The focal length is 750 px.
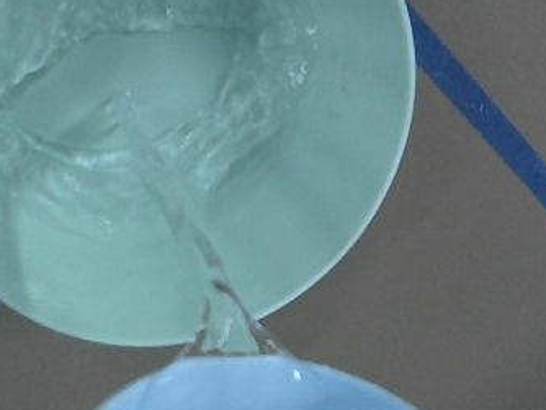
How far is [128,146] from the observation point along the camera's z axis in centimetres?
21.4

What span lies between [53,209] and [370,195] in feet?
0.289

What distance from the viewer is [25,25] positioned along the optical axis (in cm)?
19.1

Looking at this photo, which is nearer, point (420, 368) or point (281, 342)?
point (281, 342)

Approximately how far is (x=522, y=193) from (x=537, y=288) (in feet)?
0.138

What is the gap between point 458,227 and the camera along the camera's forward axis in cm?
27.3

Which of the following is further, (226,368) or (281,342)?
(281,342)

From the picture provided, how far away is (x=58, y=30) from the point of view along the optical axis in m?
0.195

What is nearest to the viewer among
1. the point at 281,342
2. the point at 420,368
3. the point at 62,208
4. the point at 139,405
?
the point at 139,405

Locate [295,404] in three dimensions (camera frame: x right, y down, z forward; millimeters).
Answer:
(4, 40, 153)

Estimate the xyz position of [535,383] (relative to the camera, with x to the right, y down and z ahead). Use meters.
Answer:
(0.105, 0.072, 0.316)

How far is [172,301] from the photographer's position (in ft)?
0.671

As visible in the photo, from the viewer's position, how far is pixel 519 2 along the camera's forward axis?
24.9 centimetres

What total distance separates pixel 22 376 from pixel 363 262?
4.74 inches

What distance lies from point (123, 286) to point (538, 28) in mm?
156

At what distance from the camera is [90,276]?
0.201m

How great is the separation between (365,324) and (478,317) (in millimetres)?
47

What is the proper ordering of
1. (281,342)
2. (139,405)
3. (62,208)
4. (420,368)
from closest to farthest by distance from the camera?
(139,405), (62,208), (281,342), (420,368)

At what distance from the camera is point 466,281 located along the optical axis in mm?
284

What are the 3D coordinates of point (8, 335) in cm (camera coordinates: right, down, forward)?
(-8.1, 4.0, 22.5)

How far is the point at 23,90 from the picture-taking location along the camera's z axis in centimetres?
19.7

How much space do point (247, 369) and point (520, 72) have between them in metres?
0.155

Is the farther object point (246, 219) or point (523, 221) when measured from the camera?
point (523, 221)
